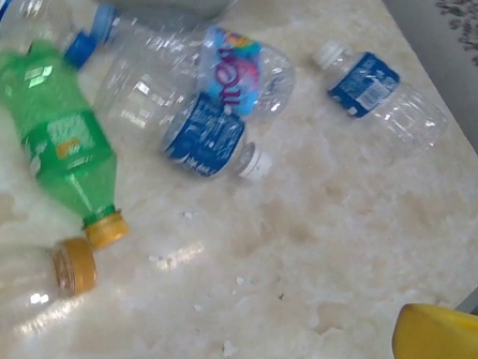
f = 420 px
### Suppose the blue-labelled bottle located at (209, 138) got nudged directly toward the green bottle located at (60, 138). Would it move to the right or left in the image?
Left.

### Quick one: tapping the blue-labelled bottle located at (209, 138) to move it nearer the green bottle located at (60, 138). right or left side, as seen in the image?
Right.

